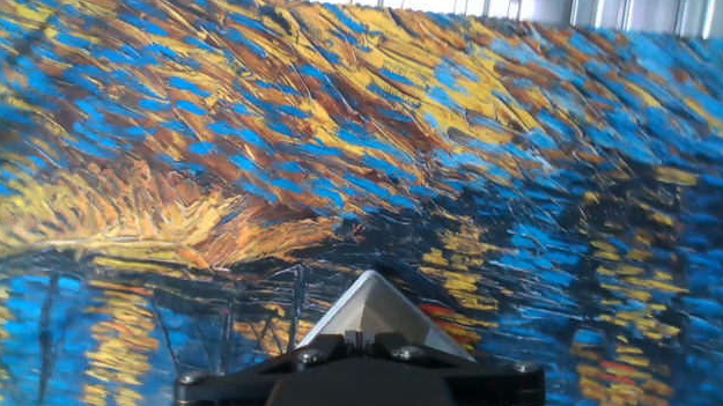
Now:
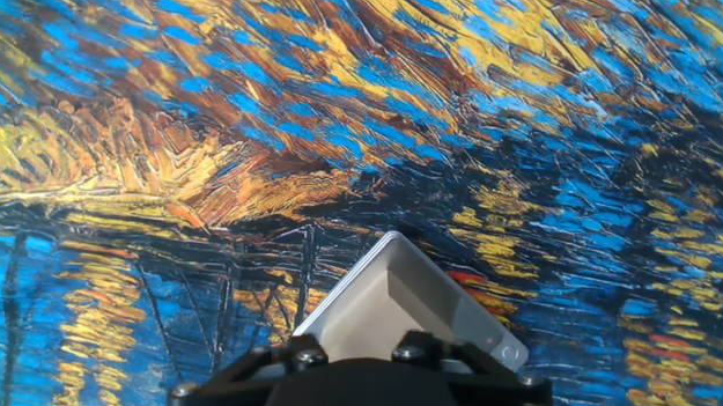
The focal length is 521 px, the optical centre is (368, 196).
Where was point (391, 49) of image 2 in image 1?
[366, 115]
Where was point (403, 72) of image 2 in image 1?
[376, 134]
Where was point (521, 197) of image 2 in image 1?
[480, 239]
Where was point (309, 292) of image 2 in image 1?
[299, 323]
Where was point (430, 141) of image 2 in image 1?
[401, 192]
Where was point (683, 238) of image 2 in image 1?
[625, 275]
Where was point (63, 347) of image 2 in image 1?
[88, 372]
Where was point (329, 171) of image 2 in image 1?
[315, 219]
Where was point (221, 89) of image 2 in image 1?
[224, 152]
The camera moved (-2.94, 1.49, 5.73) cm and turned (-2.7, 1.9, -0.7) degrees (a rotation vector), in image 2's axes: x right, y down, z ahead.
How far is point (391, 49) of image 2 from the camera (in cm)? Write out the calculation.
Same point in image 1: (366, 115)
Lens distortion: small
With the camera's turn undone = (366, 115) rotated by (2.7, -1.9, 0.7) degrees = (350, 89)
Parallax in x = 350 - 391 = -41 px
Pixels from centre = 350 - 368 = -18 px
Depth = (focal length × move right - pixels from centre × move ahead) / parallax = (521 × (-2.94) - (-18) × 5.73) / (-41) = (-1531.74 - (-103.14)) / (-41) = -1428.6 / (-41) = 34.8 cm
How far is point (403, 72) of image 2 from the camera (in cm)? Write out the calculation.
Same point in image 1: (376, 134)
Lens distortion: small
With the camera's turn undone = (376, 134) rotated by (2.7, -1.9, 0.7) degrees = (360, 109)
Parallax in x = 360 - 403 = -43 px
Pixels from centre = 360 - 368 = -8 px
Depth = (focal length × move right - pixels from centre × move ahead) / parallax = (521 × (-2.94) - (-8) × 5.73) / (-43) = (-1531.74 - (-45.84)) / (-43) = -1485.9 / (-43) = 34.6 cm
